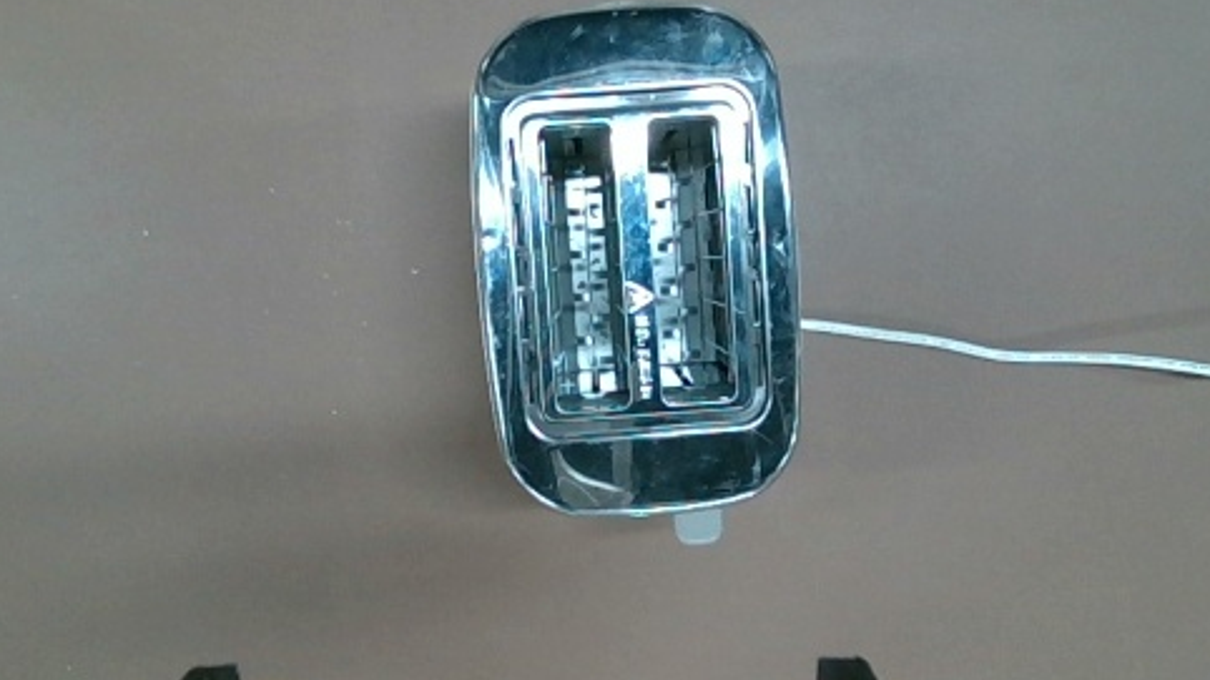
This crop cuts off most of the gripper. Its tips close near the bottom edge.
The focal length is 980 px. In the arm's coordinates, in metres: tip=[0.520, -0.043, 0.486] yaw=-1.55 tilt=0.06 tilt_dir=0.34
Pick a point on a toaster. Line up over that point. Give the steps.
Toaster: pixel (638, 292)
Spot straight below the gripper: (580, 410)
Error right in the image ≈ 0.029 m
Error up in the image ≈ 0.056 m
Image right, in the arm's axes = (cos(yaw), sin(yaw)) = (cos(-1.55), sin(-1.55)) = (0.021, -1.000)
Image up, in the arm's axes = (-sin(yaw), cos(yaw)) = (1.000, 0.021)
Move = error right × image right + error up × image up = 0.029 × (0.021, -1.000) + 0.056 × (1.000, 0.021) = (0.057, -0.028) m
Goal = tip + move = (0.520, -0.043) + (0.057, -0.028) = (0.577, -0.071) m
Length of the move = √(0.057² + (-0.028)²) = 0.064 m
Lined up already (within 0.02 m)? 0.064 ≥ 0.02, so no
